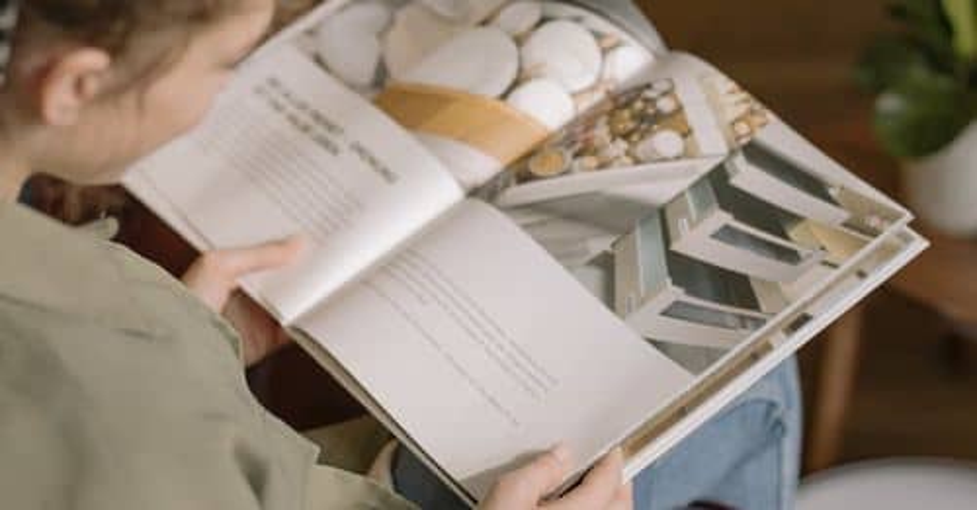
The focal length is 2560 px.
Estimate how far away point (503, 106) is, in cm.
161.6
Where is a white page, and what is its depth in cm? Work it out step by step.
Position in the image: (491, 350)
Endpoints: (323, 303), (663, 405)
Size in pixels = √((663 - 323)² + (405 - 303)²) = 355 px
Real size ≈ 21.0 cm
Depth = focal length · real size / size in pixels = 2560 · 21.0 / 355 = 151.4 cm
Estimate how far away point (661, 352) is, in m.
1.50
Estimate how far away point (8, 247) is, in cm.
129.5
